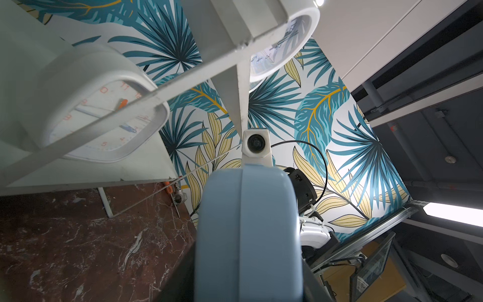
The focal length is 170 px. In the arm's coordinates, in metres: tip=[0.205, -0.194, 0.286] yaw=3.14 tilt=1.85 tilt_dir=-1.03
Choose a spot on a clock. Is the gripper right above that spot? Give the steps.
Clock: at (91, 81)
Where the gripper would land: below the picture
Offset right in the picture ≈ -0.134 m
Offset up in the picture ≈ 0.007 m
Picture right, in the arm's axes = (cos(yaw), sin(yaw)) = (cos(3.14), sin(3.14)) = (-1.000, 0.002)
Picture up, in the arm's axes = (-sin(yaw), cos(yaw)) = (-0.002, -1.000)
Move = offset right * picture right + offset up * picture up = -0.134 * (-1.000, 0.002) + 0.007 * (-0.002, -1.000) = (0.134, -0.007) m
New position = tip + move = (0.205, -0.194) + (0.134, -0.007) = (0.339, -0.201) m
Length of the move = sqrt(0.134^2 + (-0.007)^2) = 0.134 m
Lined up (within 0.02 m)? 0.134 >= 0.02, so no
